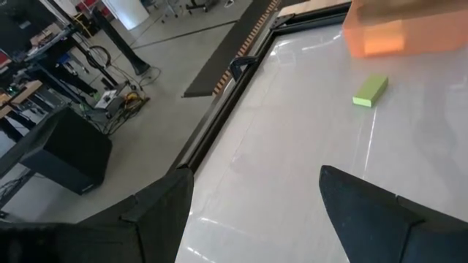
Side to side, the width of the green block located at 373,88 is about 3.3 cm.
The green block located at 373,88 appears at a camera distance of 37.7 cm.
